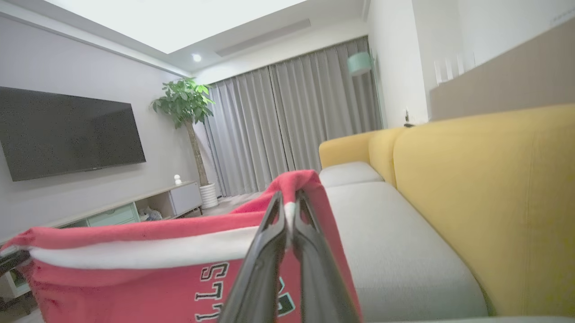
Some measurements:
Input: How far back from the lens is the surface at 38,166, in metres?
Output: 1.66 metres
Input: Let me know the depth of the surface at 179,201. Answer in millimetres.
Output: 2676 millimetres
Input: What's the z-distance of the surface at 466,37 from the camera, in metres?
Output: 1.34 metres
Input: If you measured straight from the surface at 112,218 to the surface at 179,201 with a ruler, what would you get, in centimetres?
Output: 79 centimetres
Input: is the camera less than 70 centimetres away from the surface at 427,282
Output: yes
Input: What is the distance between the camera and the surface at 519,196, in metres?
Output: 0.40 metres
